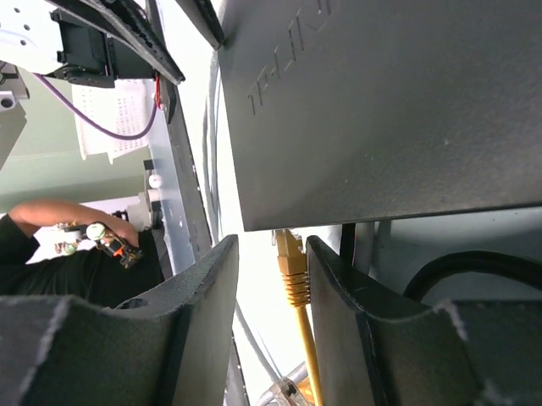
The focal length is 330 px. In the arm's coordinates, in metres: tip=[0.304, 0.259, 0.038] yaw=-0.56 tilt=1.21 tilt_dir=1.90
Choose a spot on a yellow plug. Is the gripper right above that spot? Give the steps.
Yellow plug: pixel (290, 263)
Going straight down, the gripper lands at: (274, 242)
Error right in the image ~ 0.015 m
Error up in the image ~ -0.005 m
Image right, in the arm's axes = (cos(yaw), sin(yaw)) = (cos(-0.56), sin(-0.56)) = (0.847, -0.531)
Image up, in the arm's axes = (-sin(yaw), cos(yaw)) = (0.531, 0.847)
Move = error right * image right + error up * image up = 0.015 * (0.847, -0.531) + (-0.005) * (0.531, 0.847) = (0.010, -0.012) m
Goal = tip + move = (0.304, 0.259) + (0.010, -0.012) = (0.314, 0.247) m
Length of the move = sqrt(0.010**2 + (-0.012)**2) = 0.016 m
Lined up (within 0.02 m)? 0.016 < 0.02, so yes
